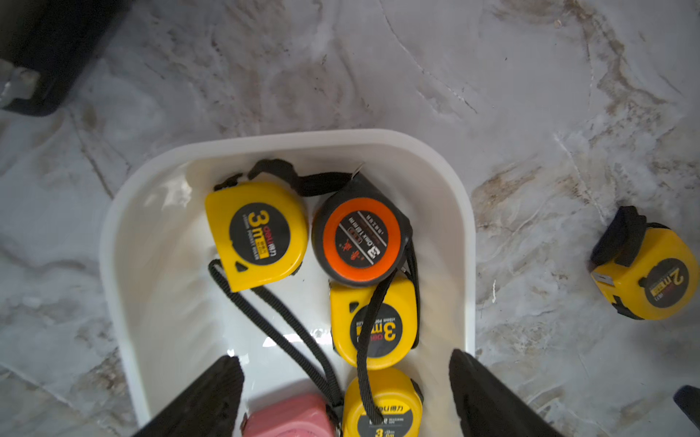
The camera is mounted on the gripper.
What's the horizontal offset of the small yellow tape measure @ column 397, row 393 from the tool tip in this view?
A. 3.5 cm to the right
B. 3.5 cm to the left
A
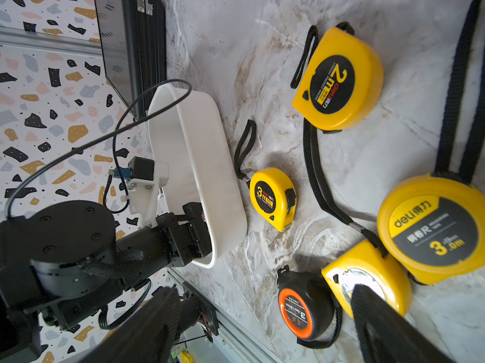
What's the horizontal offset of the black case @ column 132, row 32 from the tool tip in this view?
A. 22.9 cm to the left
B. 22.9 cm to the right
A
